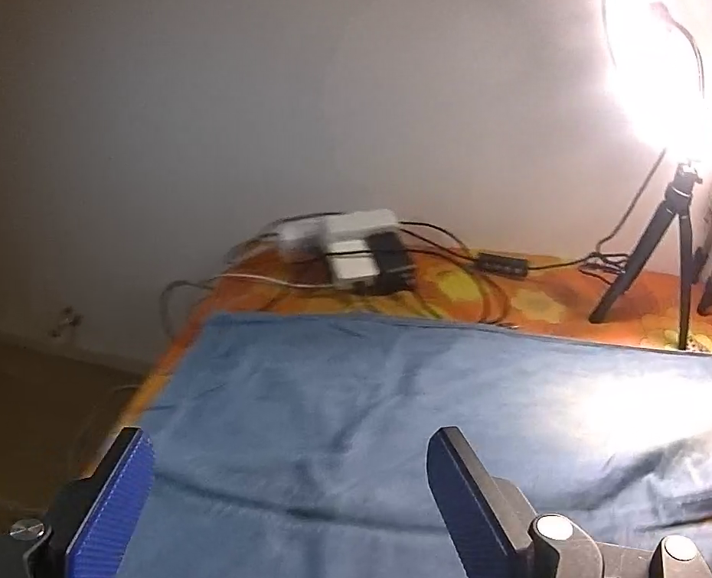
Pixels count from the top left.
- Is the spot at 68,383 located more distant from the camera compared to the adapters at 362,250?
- Yep.
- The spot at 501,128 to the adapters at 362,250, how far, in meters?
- Approx. 0.226 meters.
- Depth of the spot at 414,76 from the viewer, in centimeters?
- Approx. 51.2 centimeters.
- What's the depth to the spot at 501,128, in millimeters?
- Approx. 531 millimeters.
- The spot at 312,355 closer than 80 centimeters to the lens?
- Yep.
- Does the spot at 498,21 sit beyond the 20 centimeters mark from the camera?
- Yep.
